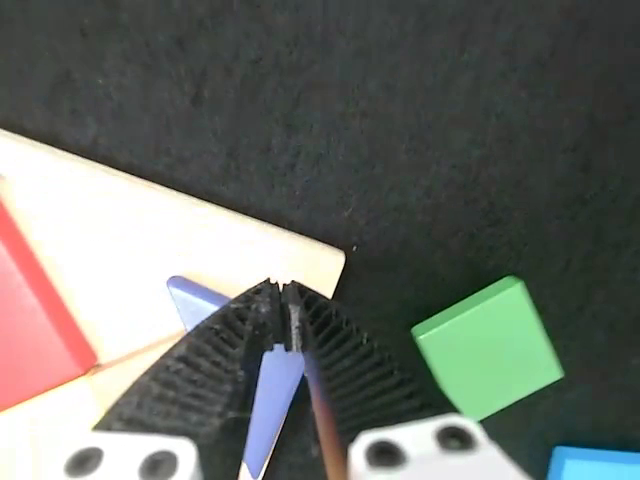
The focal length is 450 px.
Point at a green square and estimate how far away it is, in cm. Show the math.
Location: (489, 344)
Endpoints: (463, 300), (516, 401)
Size in the image = sqrt((516 - 463)**2 + (401 - 300)**2) = 114 px
Physical size ~ 3.6 cm
Distance = focal length * physical size / size in the image = 450 * 3.6 / 114 = 14.2 cm
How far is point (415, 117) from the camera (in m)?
0.133
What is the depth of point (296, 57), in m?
0.129
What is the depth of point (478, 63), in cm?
13.1
